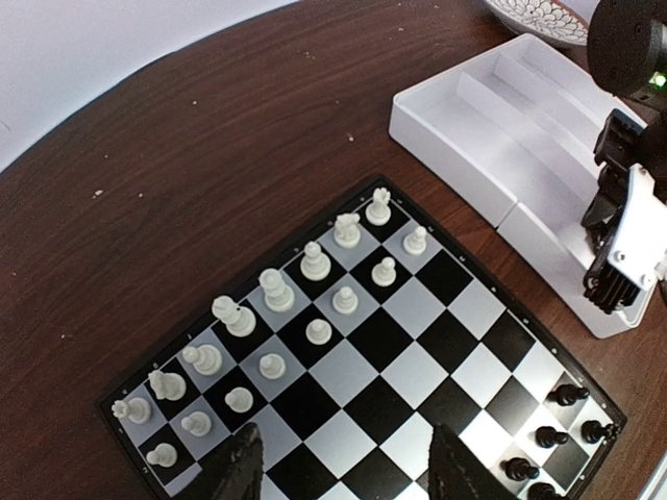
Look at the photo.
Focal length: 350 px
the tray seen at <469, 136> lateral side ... right
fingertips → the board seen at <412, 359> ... 13 centimeters
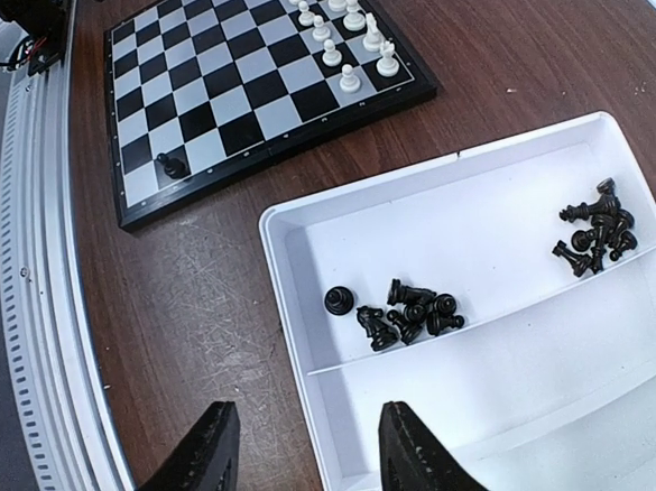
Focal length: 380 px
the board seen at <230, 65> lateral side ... left
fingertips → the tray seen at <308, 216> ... 17 centimeters
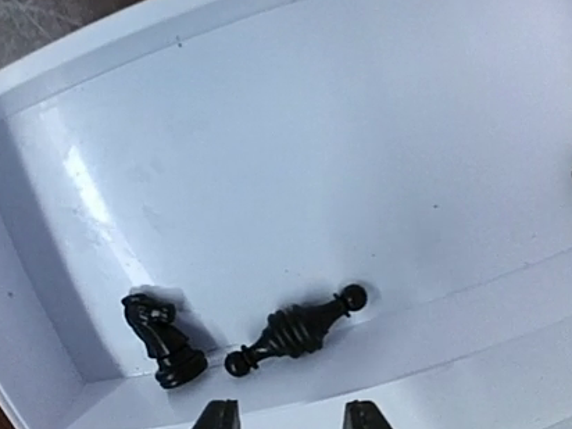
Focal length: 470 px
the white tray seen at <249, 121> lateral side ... left
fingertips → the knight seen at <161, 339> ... 6 centimeters
